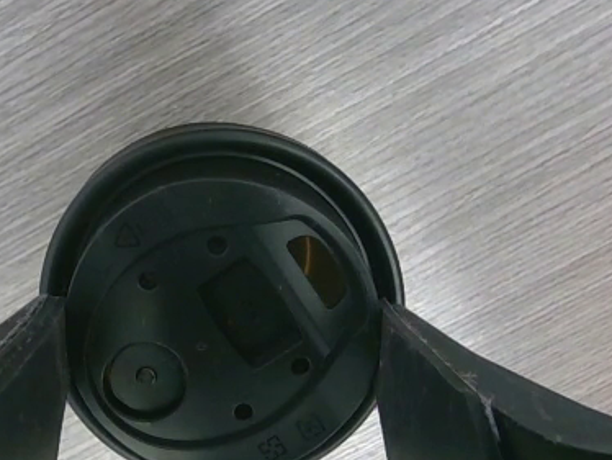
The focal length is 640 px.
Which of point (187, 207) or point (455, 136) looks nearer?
point (187, 207)

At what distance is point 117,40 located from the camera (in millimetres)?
228

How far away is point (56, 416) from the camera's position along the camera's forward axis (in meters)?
0.129

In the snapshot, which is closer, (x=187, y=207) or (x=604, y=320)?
(x=187, y=207)

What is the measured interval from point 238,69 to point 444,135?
0.264 feet

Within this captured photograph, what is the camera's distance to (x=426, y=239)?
252mm

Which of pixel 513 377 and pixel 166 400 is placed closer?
pixel 513 377

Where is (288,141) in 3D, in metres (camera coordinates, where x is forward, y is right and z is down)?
(0.150, -0.004, -0.020)

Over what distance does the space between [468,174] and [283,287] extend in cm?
13.0

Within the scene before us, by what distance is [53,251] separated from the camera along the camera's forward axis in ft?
0.477

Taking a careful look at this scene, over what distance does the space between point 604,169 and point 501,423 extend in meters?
0.198

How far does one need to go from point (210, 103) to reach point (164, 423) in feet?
0.418

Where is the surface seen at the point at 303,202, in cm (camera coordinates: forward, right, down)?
(14.0, -0.1, -0.6)

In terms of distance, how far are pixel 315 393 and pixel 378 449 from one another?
0.419 ft

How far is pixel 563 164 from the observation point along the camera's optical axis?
0.831ft

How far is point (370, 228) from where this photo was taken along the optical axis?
15.5 centimetres

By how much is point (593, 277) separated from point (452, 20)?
0.371ft

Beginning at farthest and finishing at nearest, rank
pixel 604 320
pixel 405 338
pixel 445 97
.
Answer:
1. pixel 604 320
2. pixel 445 97
3. pixel 405 338

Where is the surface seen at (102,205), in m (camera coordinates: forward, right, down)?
(0.144, -0.047, -0.006)

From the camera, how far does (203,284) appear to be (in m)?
0.140

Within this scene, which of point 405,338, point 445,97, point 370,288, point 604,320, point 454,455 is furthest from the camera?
point 604,320

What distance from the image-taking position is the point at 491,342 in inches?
10.27

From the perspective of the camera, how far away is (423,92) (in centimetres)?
24.3
